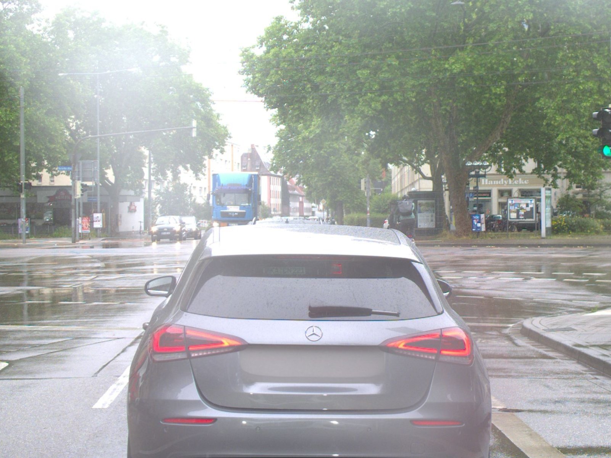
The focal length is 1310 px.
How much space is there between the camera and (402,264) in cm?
587

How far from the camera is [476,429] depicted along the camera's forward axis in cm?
577

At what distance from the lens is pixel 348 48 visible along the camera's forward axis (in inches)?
2395

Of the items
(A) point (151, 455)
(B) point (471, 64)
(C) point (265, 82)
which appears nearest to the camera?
(A) point (151, 455)

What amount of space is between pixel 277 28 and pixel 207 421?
203ft

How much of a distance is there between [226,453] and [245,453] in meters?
0.08

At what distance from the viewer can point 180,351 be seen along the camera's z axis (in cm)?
586

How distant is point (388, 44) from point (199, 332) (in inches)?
2268

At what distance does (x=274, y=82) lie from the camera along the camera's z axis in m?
64.4

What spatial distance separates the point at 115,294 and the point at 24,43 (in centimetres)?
7550

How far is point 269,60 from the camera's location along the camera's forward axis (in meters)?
64.6

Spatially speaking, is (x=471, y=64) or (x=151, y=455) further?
(x=471, y=64)

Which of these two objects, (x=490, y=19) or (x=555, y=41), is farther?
(x=490, y=19)

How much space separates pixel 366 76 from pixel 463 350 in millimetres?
55899

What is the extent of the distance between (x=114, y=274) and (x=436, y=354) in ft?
4.84

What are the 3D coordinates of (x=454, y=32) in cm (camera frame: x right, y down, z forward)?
(770, -1009, 6757)

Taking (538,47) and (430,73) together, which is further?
(538,47)

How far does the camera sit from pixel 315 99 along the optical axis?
64.9 m

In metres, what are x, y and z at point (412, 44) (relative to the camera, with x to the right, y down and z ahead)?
(5.77, -9.84, 70.39)

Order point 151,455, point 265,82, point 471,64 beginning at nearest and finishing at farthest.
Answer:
point 151,455
point 471,64
point 265,82

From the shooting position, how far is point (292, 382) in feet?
19.1

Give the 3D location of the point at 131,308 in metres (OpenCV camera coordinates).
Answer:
(-0.77, 0.35, 5.80)

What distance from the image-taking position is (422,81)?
198 feet
